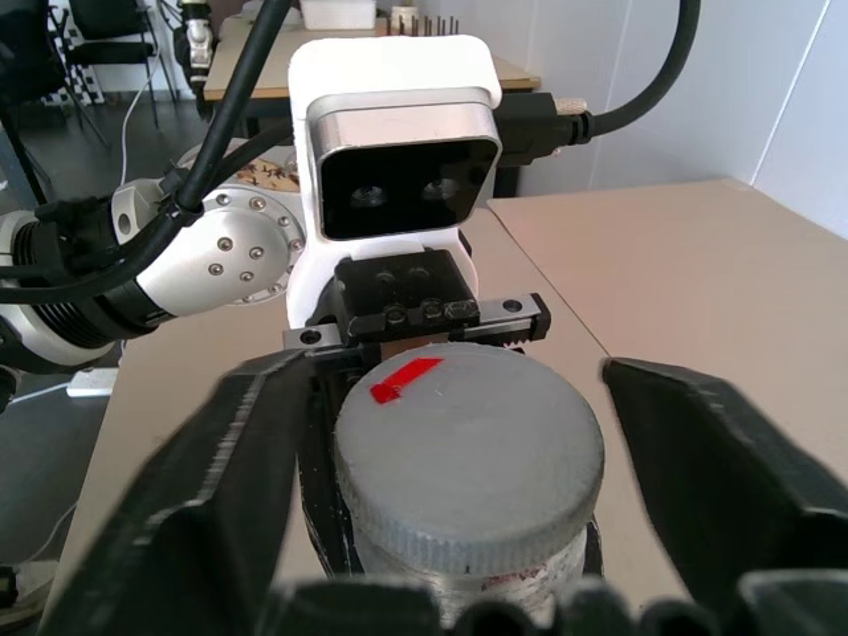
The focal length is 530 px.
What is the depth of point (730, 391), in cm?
7.4
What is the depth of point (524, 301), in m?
0.147
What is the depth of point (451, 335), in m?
0.136
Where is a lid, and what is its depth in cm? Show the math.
Pixel: (467, 453)
Edge pixels: (338, 459), (603, 459)
Apparent span = 603 - 338 = 265 px
Physical span: about 4.4 cm
Distance = focal length * physical span / apparent span = 530 * 4.4 / 265 = 8.8 cm
